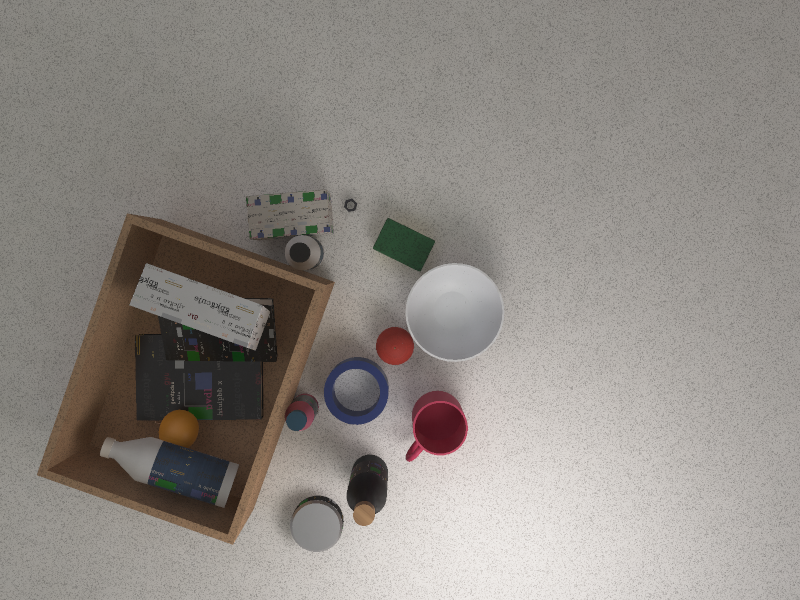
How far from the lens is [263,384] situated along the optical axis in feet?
4.483

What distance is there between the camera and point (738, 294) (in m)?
1.363

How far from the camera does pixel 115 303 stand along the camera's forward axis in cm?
124.1

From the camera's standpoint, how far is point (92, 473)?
4.113 feet

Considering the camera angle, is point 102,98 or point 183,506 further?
point 102,98

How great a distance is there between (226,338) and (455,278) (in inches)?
15.31

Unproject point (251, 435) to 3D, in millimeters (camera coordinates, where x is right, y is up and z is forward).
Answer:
(-244, -222, 1370)

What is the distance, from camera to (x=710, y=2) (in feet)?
4.398

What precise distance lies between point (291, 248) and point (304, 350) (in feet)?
0.501

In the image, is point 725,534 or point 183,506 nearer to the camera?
point 183,506

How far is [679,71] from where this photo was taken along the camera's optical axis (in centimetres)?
134.6

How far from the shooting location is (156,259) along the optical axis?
1357mm

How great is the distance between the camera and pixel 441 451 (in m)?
1.288

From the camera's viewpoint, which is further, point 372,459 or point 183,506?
point 372,459

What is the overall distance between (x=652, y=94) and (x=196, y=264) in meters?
0.787

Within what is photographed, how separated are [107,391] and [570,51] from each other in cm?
93.0

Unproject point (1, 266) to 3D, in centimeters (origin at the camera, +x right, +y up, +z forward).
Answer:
(-64.9, 5.5, 136.0)
